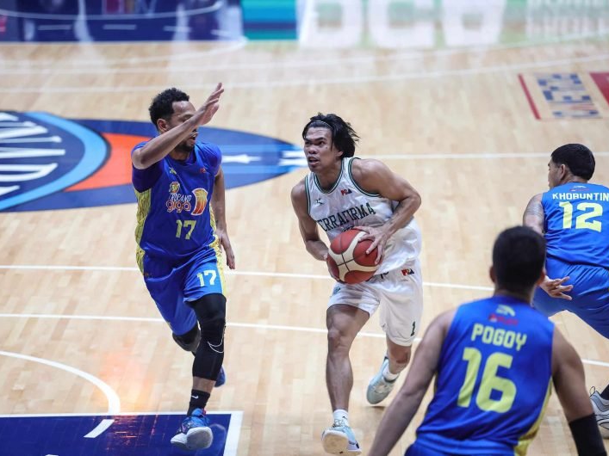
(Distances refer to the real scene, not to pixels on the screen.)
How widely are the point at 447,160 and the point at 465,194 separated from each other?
1.85m

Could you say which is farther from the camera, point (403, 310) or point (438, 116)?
point (438, 116)

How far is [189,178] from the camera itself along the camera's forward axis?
496 inches

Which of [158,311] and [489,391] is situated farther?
[158,311]

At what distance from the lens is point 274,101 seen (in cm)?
2691

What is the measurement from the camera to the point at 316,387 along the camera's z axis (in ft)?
46.2

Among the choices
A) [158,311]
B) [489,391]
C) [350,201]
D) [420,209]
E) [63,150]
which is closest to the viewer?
[489,391]

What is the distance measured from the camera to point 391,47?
31608mm

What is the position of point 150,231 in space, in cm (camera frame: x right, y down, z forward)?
(-97, 2, 1265)

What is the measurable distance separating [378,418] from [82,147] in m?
11.4

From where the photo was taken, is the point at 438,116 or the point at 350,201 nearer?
the point at 350,201

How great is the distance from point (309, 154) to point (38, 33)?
22.6 m

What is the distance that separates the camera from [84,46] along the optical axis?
32473 millimetres

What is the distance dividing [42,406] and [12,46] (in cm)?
1962

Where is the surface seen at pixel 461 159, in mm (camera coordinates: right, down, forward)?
(1764, -770, 22733)

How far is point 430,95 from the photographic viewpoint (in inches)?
1064

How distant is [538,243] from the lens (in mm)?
7690

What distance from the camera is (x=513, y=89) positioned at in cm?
2718

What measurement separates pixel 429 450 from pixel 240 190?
45.8 ft

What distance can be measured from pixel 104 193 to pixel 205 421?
9914 mm

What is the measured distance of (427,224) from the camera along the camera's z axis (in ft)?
64.1

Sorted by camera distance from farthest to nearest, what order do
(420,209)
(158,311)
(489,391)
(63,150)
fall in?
1. (63,150)
2. (420,209)
3. (158,311)
4. (489,391)

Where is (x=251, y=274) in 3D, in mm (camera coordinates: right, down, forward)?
(-463, 414, 17813)
